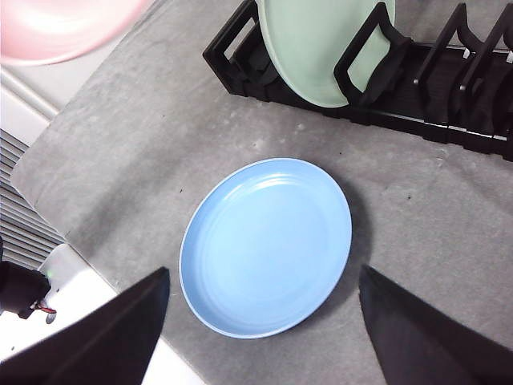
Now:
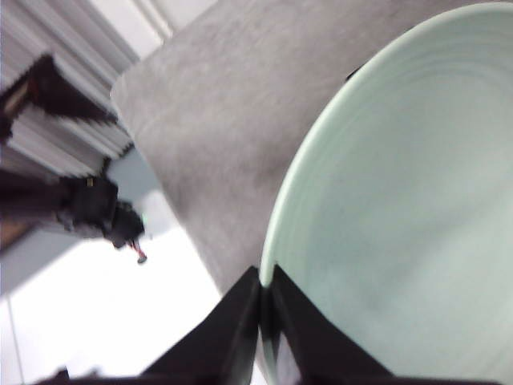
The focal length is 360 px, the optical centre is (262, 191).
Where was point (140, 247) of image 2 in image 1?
[47, 304]
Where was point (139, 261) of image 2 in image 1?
[49, 320]
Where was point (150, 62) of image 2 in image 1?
[43, 138]
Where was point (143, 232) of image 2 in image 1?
[50, 289]
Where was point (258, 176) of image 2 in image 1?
[157, 183]
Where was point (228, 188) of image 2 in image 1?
[130, 206]
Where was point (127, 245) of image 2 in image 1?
[33, 309]
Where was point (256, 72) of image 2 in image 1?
[140, 101]
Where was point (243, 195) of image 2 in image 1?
[145, 206]
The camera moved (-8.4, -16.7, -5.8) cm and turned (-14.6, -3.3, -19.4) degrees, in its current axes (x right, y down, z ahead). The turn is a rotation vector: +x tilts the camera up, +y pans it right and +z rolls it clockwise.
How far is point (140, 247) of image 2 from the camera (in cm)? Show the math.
Match in image 1: (47, 304)
Lens distortion: small
Without the rotation = (47, 304) rotated by (14.6, 3.3, 19.4) degrees = (69, 139)
Shift in y = 139 - 247 = -108 px
Pixels from centre = 139 - 191 = -52 px
Depth = (focal length × move down - pixels from centre × move ahead) / shift = (360 × (-16.7) - (-52) × (-5.8)) / (-108) = (-6012 - 301.6) / (-108) = -6313.6 / (-108) = 58.5 cm
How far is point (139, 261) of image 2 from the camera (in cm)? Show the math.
Match in image 1: (49, 320)
Lens distortion: small
Without the rotation = (49, 320) rotated by (14.6, 3.3, 19.4) degrees = (68, 154)
Shift in y = 154 - 261 = -107 px
Pixels from centre = 154 - 191 = -37 px
Depth = (focal length × move down - pixels from centre × move ahead) / shift = (360 × (-16.7) - (-37) × (-5.8)) / (-107) = (-6012 - 214.6) / (-107) = -6226.6 / (-107) = 58.2 cm
